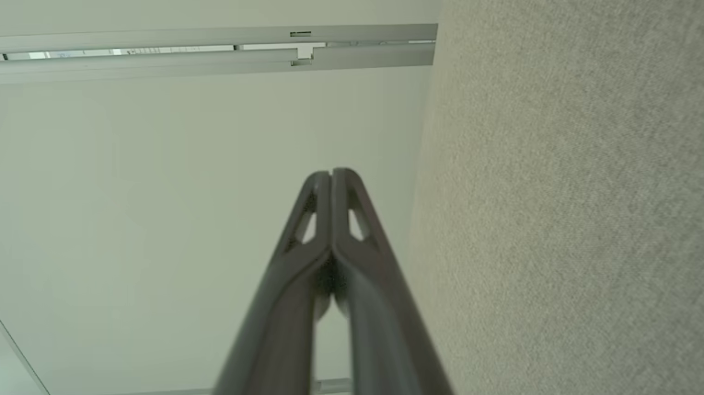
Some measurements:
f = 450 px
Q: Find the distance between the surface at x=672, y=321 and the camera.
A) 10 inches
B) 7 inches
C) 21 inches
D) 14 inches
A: B)
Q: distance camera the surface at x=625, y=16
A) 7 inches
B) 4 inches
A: A)
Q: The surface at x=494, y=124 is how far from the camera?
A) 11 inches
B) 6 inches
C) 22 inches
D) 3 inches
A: A)
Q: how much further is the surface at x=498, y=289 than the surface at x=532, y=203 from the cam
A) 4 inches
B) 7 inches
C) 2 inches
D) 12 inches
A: C)
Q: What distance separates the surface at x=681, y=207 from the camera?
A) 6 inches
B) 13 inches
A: A)
